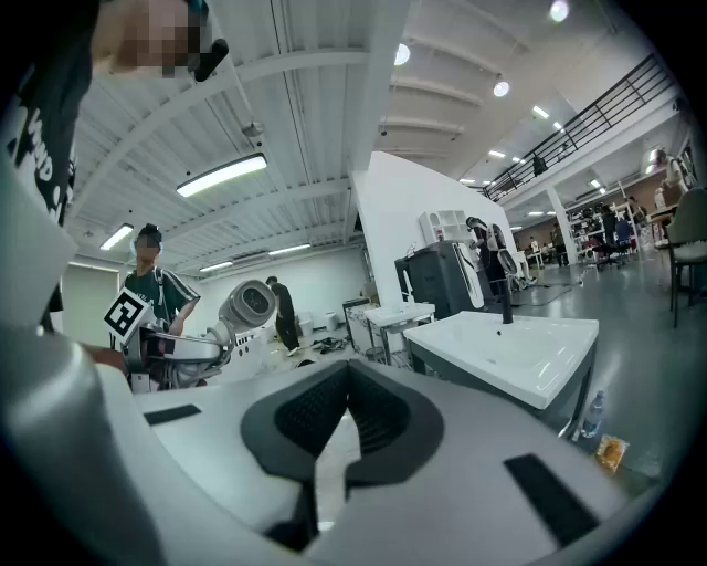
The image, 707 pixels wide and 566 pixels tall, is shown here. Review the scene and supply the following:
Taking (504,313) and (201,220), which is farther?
(201,220)

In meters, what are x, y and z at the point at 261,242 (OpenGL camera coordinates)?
(-2.418, 0.962, -4.091)

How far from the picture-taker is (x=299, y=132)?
4.873 feet

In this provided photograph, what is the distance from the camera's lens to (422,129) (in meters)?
4.88

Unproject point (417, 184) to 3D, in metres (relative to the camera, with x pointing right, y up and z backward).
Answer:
(1.405, 2.053, -3.215)

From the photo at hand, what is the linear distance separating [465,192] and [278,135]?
4.07 m

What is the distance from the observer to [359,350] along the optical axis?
2137mm

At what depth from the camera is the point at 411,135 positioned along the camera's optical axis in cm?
513.2

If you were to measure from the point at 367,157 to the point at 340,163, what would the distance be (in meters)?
0.51

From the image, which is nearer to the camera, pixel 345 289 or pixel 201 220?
pixel 201 220

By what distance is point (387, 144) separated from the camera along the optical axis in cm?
545.4

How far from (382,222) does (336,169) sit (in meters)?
1.18

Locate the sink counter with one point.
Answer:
[518,355]

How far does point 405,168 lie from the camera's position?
325.9 cm

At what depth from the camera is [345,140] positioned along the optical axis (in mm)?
1768

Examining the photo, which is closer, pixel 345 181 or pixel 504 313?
pixel 504 313

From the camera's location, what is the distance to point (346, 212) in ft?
11.52

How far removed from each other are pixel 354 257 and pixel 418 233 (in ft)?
8.82

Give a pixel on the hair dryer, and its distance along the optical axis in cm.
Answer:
(244, 307), 21.7 cm
